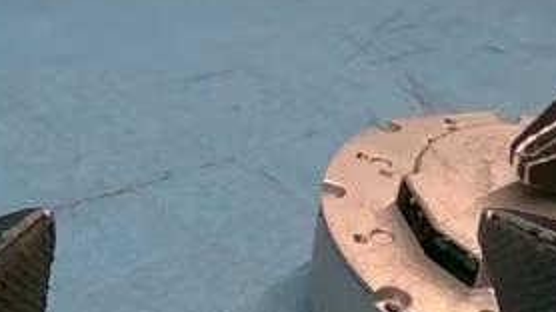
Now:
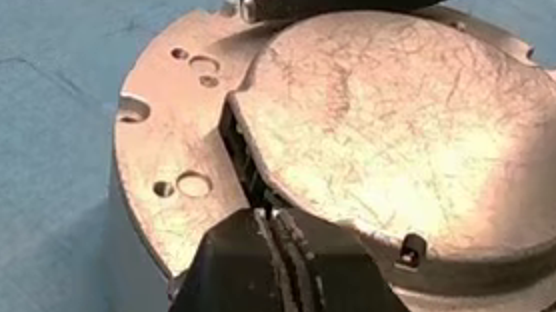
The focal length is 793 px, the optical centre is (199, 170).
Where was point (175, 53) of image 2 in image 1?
[358, 155]
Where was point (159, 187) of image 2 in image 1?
[357, 237]
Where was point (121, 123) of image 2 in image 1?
[325, 197]
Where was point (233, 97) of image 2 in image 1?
[407, 178]
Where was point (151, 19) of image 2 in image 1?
[326, 127]
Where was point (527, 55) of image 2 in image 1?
out of view
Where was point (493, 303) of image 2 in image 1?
out of view
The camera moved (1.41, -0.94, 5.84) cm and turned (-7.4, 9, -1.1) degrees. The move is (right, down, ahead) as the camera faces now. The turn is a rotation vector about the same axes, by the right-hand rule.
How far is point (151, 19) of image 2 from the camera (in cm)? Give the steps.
Match in image 1: (326, 127)
Lens distortion: small
Without the rotation = (326, 127) rotated by (7.4, -9, 1.1) degrees = (203, 25)
Disparity in x = 203 - 151 = 52 px
Pixels from centre = 203 - 199 = 4 px
Depth = (focal length · move right - pixels from centre · move ahead) / disparity = (793 · 1.41 - 4 · 5.84) / 52 = (1118.13 - 23.36) / 52 = 1094.77 / 52 = 21.1 cm
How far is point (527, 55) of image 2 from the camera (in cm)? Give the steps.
Match in image 1: out of view, so can't triangulate
Depth ≈ 14.8 cm
